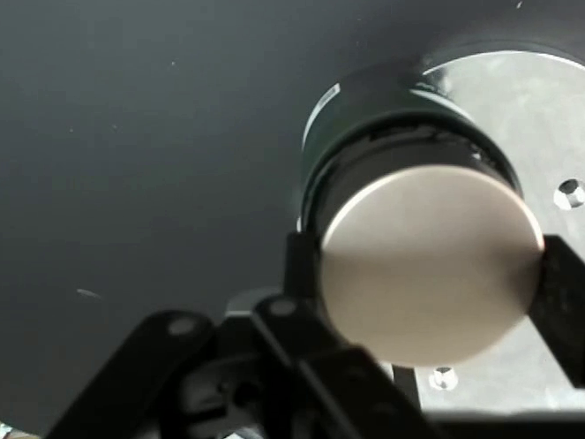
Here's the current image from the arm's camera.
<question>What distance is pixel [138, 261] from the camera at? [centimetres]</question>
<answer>36.9 centimetres</answer>
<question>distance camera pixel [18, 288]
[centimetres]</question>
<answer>39.3 centimetres</answer>
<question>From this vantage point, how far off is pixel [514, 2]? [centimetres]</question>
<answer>27.4 centimetres</answer>
